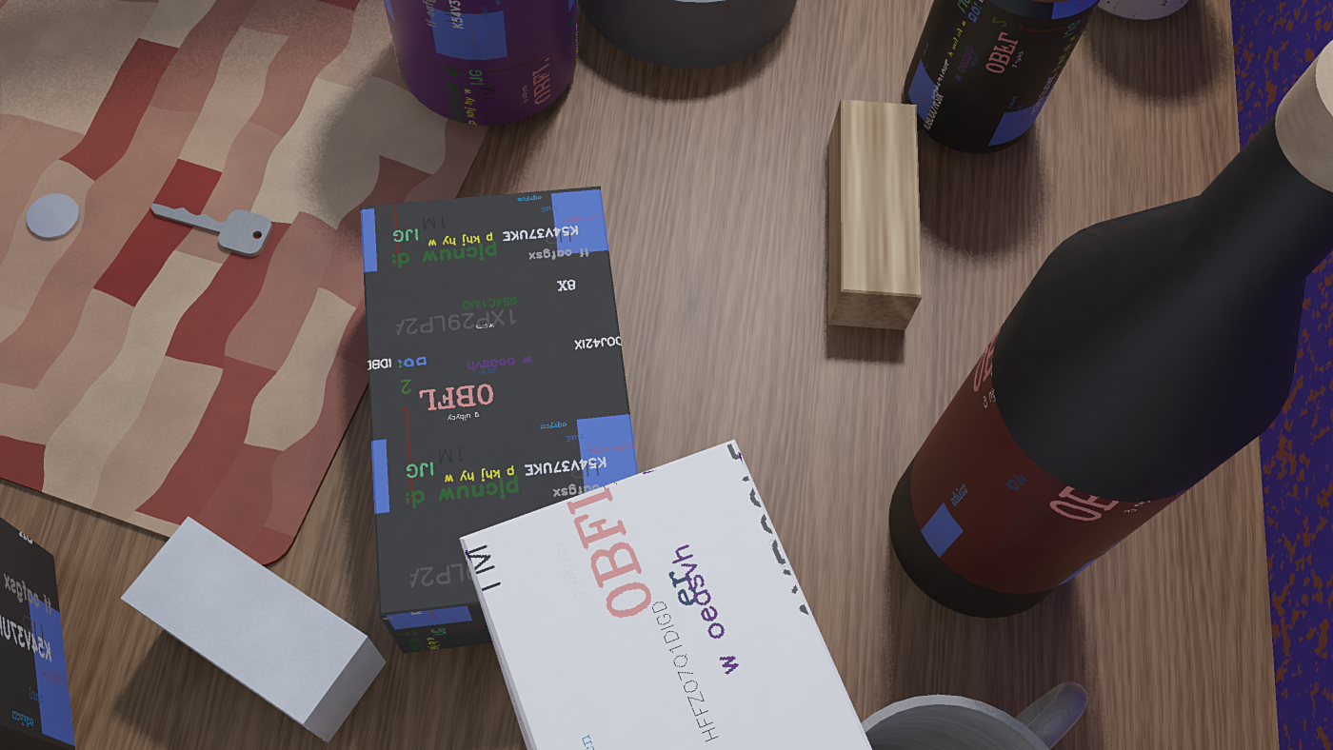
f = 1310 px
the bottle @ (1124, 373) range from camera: 34.1cm
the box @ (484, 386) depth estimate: 47.9cm
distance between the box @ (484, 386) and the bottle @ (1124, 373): 23.2cm
